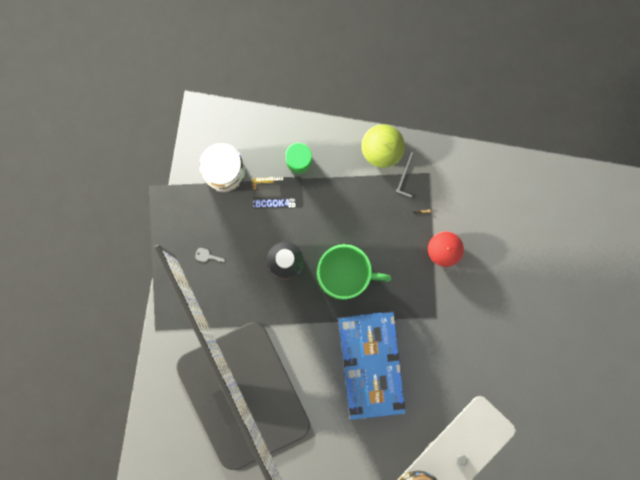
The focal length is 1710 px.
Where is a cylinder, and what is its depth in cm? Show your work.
Location: (298, 158)
Edges: (299, 143), (299, 173)
Size in pixels = 173 - 143 = 30 px
Physical size ≈ 5.2 cm
Depth = focal length · physical size / size in pixels = 1710 · 5.2 / 30 = 296.4 cm
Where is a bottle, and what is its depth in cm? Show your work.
Location: (285, 260)
Edges: (285, 242), (285, 279)
Size in pixels = 279 - 242 = 37 px
Physical size ≈ 6.2 cm
Depth = focal length · physical size / size in pixels = 1710 · 6.2 / 37 = 286.5 cm
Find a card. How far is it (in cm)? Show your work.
Location: (277, 192)
Edges: (253, 193), (301, 191)
Size in pixels = √((301 - 253)² + (193 - 191)²) = 48 px
Physical size ≈ 8.6 cm
Depth = focal length · physical size / size in pixels = 1710 · 8.6 / 48 = 306.4 cm
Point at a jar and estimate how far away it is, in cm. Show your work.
Location: (222, 167)
Edges: (213, 145), (230, 189)
Size in pixels = √((230 - 213)² + (189 - 145)²) = 47 px
Physical size ≈ 8.1 cm
Depth = focal length · physical size / size in pixels = 1710 · 8.1 / 47 = 294.7 cm
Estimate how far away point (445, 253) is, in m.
2.94
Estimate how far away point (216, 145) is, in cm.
287.3
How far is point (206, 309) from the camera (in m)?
2.98
